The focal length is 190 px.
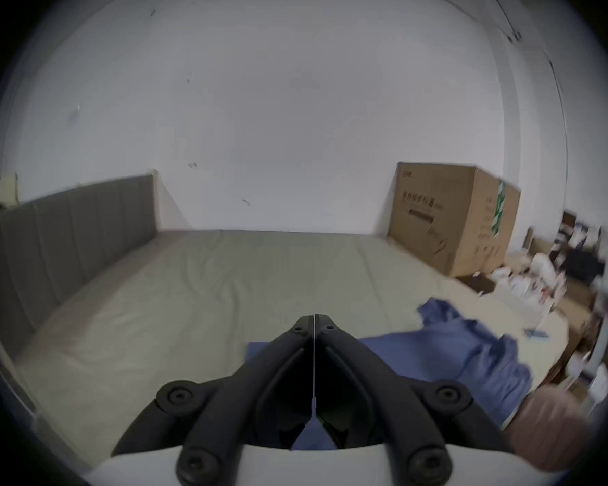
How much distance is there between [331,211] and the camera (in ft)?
3.80

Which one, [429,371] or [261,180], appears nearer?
[429,371]

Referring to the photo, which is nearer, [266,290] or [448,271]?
[266,290]

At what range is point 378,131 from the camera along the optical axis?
100.9 centimetres

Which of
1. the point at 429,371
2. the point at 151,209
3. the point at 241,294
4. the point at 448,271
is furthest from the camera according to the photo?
the point at 151,209

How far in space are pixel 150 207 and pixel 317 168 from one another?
100.4 cm

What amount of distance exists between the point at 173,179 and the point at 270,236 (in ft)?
2.28

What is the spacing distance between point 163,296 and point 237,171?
77.3 cm

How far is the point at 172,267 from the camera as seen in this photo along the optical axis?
62.6cm

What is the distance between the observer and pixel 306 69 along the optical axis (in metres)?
0.83

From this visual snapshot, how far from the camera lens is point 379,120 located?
3.228 feet

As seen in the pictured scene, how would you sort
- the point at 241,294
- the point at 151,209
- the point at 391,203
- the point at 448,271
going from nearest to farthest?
the point at 241,294
the point at 448,271
the point at 151,209
the point at 391,203

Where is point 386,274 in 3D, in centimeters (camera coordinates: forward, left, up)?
(71.4, -32.3, -12.6)

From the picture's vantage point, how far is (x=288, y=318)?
46.4 cm

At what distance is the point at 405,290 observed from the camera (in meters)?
0.60

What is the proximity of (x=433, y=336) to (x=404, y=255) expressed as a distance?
1.954 ft

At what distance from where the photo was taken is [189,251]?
78.2cm

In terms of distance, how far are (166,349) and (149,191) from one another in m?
0.96

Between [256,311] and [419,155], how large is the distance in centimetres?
133.8

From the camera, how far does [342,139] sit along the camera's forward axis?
3.311 ft

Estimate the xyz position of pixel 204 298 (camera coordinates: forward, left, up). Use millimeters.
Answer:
(497, 284, -160)

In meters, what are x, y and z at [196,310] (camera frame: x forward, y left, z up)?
(0.445, 0.283, -0.178)
